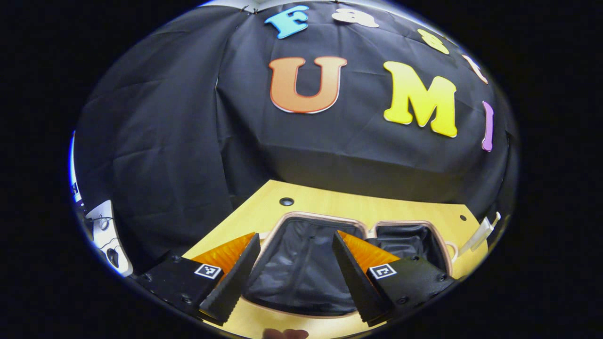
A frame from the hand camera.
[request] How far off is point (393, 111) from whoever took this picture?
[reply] 0.399 m.
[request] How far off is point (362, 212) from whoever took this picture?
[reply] 0.456 m.
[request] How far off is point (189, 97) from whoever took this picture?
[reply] 0.367 m.
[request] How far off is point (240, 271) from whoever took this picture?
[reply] 0.075 m.
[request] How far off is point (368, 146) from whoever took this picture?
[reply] 0.477 m.
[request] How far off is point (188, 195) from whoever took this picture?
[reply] 0.463 m.
